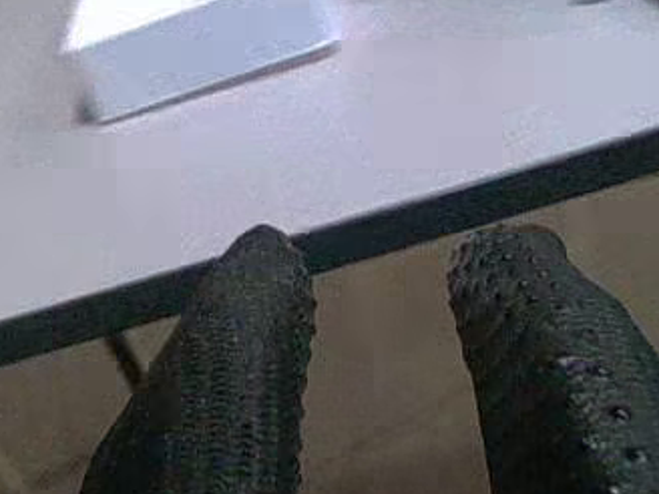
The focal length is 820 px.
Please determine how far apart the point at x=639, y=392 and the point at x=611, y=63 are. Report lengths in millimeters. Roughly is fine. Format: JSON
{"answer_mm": 221}
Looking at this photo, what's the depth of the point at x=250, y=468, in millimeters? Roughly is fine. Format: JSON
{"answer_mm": 63}
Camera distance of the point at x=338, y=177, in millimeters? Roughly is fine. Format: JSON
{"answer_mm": 251}
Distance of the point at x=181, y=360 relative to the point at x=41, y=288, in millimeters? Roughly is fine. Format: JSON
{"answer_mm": 186}
